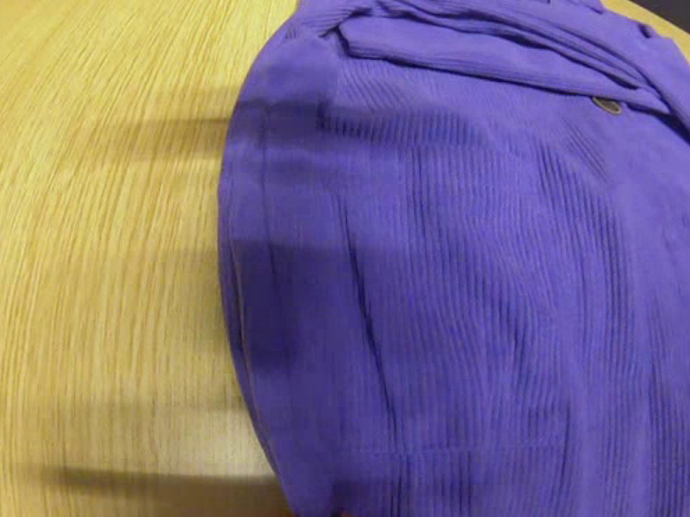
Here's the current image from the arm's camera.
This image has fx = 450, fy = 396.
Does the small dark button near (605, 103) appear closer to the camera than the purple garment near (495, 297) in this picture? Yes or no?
No
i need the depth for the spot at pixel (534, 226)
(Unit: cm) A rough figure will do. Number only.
19
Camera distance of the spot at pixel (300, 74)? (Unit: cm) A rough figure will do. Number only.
21
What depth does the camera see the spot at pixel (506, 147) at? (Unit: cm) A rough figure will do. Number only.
20
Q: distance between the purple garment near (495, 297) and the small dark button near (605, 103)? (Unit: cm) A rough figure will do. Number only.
21
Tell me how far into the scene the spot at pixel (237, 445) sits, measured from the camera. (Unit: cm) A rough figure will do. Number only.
14
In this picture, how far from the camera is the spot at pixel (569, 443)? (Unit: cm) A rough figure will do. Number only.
15
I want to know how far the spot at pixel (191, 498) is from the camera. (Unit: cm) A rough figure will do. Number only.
13
